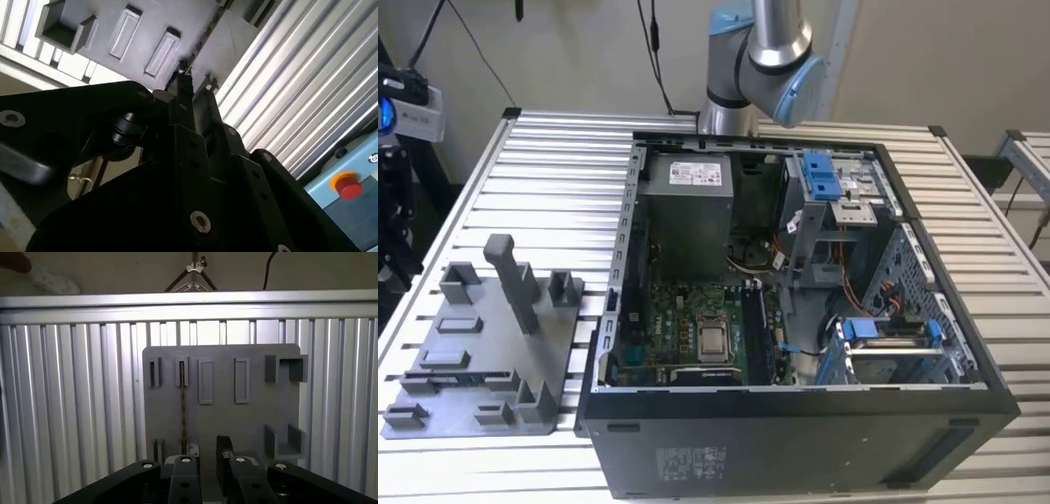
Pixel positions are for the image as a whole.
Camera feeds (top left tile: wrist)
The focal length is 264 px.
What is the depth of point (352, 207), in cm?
38.4
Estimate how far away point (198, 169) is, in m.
0.080
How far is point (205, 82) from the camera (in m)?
0.301
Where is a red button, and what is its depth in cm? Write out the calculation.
Pixel: (349, 182)
Opposite edges: (343, 177), (355, 197)
Apparent span = √((355 − 343)² + (197 − 177)²) = 23 px
True span ≈ 3.0 cm
Depth = focal length × true span / apparent span = 264 × 3.0 / 23 = 34.4 cm
